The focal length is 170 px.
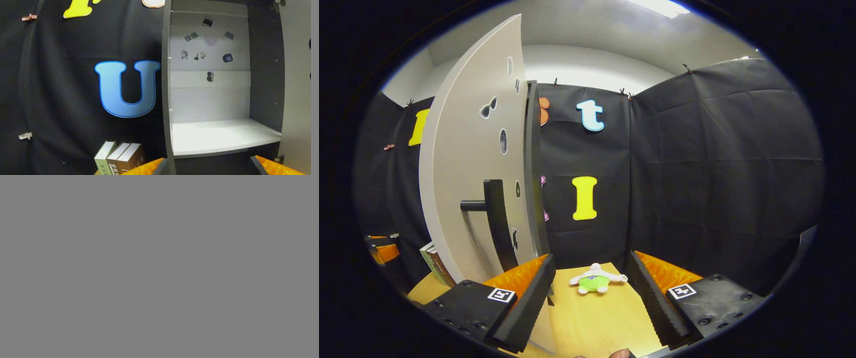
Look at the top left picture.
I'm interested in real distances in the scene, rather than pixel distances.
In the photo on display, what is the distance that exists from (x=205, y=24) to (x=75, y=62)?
687mm

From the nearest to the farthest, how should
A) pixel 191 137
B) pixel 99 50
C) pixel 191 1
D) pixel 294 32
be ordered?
pixel 294 32 < pixel 191 137 < pixel 191 1 < pixel 99 50

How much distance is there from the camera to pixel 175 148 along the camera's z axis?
1.386 feet

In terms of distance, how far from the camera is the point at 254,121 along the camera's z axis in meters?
0.600

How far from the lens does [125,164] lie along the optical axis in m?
0.476

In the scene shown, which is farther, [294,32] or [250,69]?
[250,69]

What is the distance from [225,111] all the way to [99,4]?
92.4 centimetres

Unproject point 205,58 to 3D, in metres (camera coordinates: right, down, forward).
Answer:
(0.212, -0.142, 0.686)

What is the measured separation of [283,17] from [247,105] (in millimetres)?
482

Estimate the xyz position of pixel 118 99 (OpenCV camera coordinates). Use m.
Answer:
(-0.192, 0.067, 0.827)

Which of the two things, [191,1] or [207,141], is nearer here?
[207,141]

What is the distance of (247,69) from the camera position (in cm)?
67.7

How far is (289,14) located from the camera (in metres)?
0.322

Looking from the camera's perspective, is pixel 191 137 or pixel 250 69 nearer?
pixel 191 137

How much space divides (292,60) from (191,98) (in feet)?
1.438

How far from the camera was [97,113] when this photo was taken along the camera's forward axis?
827mm

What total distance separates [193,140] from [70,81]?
0.700 meters

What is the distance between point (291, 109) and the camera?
34.0cm

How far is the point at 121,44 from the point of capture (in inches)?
32.18

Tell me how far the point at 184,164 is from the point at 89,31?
0.853 m

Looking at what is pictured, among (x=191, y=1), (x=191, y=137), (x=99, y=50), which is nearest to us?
(x=191, y=137)

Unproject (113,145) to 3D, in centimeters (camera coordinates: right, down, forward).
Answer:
(-18.1, 25.3, 61.0)

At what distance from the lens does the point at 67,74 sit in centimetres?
80.9
